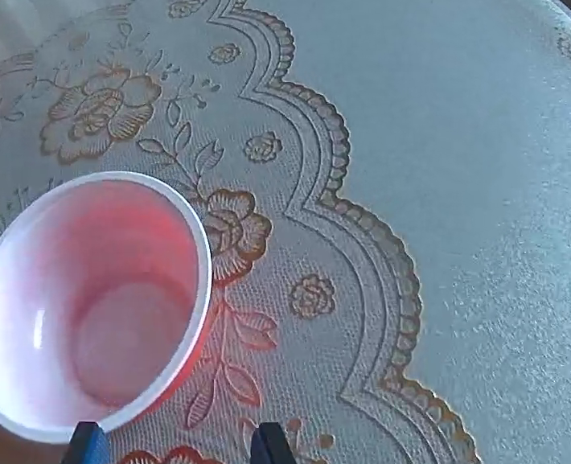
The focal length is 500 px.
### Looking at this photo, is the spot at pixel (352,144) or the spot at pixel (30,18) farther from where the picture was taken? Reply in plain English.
The spot at pixel (30,18) sits farther back.

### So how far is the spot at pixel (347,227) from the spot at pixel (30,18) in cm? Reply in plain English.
Around 40.1 centimetres, point to point.

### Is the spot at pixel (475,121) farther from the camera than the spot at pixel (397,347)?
yes

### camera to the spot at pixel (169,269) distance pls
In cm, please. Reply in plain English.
Roughly 22.5 centimetres from the viewpoint.

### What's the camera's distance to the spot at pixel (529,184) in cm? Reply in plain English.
About 22.2 centimetres from the camera.

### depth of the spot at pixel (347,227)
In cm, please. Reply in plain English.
I'd say 22.9 centimetres.

